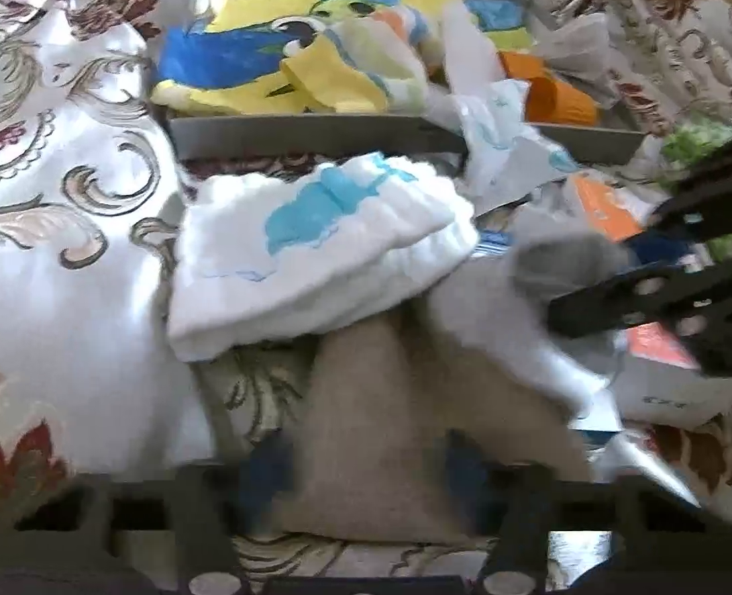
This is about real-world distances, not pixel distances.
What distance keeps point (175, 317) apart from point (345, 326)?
58 mm

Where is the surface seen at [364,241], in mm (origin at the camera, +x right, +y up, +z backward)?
(0, 18, -160)

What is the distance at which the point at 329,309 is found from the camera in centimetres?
16.6

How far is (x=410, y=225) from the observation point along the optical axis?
161 millimetres

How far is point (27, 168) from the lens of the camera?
0.189 m

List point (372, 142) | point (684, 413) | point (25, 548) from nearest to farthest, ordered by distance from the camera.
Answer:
1. point (25, 548)
2. point (684, 413)
3. point (372, 142)

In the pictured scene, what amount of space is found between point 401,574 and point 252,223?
0.139 metres

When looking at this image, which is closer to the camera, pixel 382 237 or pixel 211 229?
pixel 382 237

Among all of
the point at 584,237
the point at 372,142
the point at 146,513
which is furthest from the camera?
the point at 372,142

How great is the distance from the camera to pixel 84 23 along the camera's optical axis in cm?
35.2

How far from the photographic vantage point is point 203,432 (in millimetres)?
152

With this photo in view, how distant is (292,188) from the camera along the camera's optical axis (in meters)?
0.212

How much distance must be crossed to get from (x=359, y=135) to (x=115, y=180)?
15.1 centimetres

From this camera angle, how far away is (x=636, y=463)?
0.179 m

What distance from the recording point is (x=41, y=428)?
0.114m

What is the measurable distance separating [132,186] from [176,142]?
7.3 centimetres

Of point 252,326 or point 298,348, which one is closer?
point 252,326

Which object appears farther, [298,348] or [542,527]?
[298,348]

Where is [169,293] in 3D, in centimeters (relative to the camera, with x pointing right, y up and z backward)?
(-7.0, 0.2, -17.1)

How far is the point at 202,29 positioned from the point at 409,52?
177mm

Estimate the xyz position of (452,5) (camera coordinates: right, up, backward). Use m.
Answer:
(0.070, 0.238, -0.354)

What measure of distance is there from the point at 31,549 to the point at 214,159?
28.0cm

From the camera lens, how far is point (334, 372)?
0.161 meters
